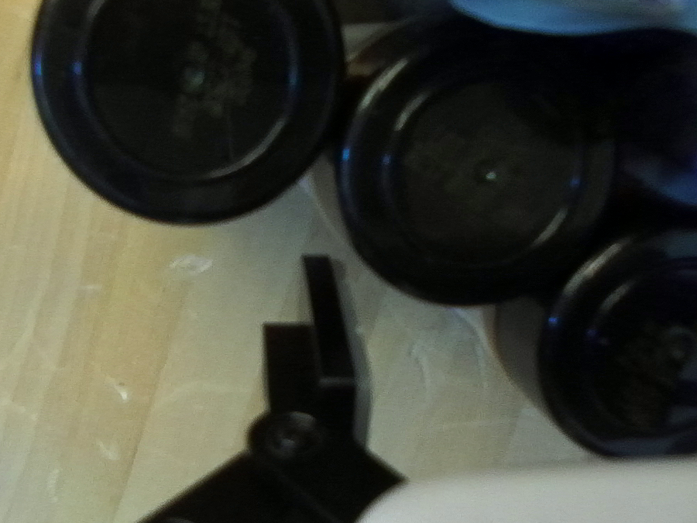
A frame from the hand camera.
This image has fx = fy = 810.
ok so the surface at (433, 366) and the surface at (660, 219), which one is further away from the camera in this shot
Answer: the surface at (433, 366)
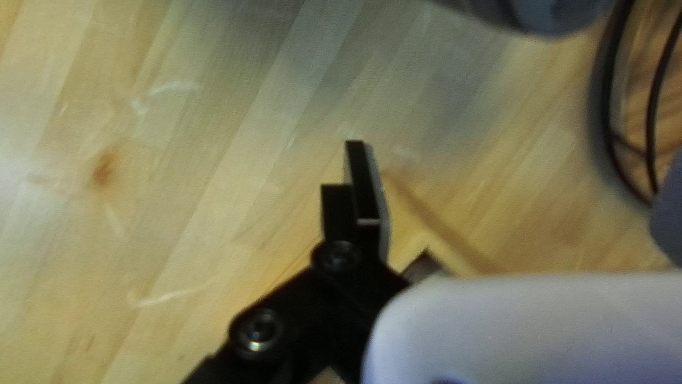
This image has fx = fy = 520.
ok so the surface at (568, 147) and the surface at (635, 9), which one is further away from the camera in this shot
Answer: the surface at (568, 147)
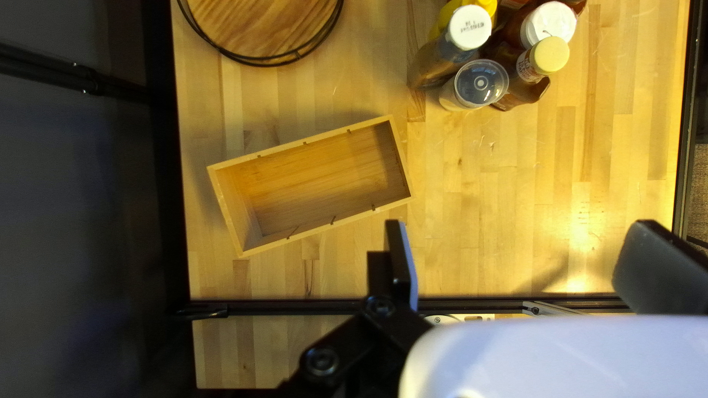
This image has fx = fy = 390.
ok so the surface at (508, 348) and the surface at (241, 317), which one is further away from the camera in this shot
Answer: the surface at (241, 317)
